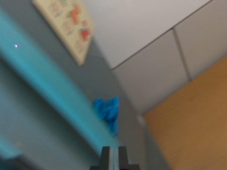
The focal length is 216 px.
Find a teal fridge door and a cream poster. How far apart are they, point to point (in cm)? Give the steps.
Teal fridge door: pixel (53, 88), depth ≈ 16.2 cm
Cream poster: pixel (69, 25), depth ≈ 24.0 cm
Offset in the image plane ≈ 7.0 cm
Depth offset = 24.0 − 16.2 = 7.8 cm
Distance = √(offset in the image plane² + depth offset²) = √(7.0² + 7.8²) = 10.5 cm
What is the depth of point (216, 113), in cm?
53.3
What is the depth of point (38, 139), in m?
0.184
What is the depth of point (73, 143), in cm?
19.6
